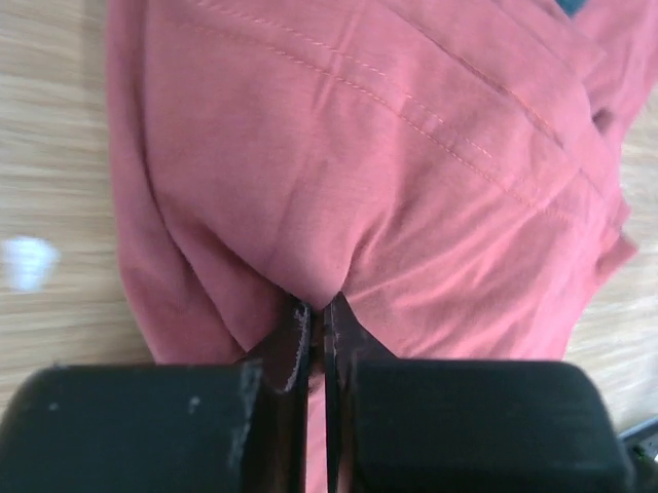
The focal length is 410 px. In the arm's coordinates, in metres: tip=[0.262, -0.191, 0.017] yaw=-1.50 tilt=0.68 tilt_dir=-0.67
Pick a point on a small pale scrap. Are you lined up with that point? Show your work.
Small pale scrap: at (31, 257)
Where the gripper would land if lowered vertically: (320, 298)
Error right in the picture ≈ -0.083 m
Error up in the picture ≈ 0.030 m
Picture right, in the arm's axes = (cos(yaw), sin(yaw)) = (cos(-1.50), sin(-1.50)) = (0.071, -0.997)
Picture up, in the arm's axes = (-sin(yaw), cos(yaw)) = (0.997, 0.071)
Move = error right · picture right + error up · picture up = -0.083 · (0.071, -0.997) + 0.030 · (0.997, 0.071) = (0.024, 0.085) m
New position = tip + move = (0.262, -0.191) + (0.024, 0.085) = (0.286, -0.106) m
Distance to move = √(0.024² + 0.085²) = 0.088 m
Lined up (within 0.02 m)? 0.088 ≥ 0.02, so no
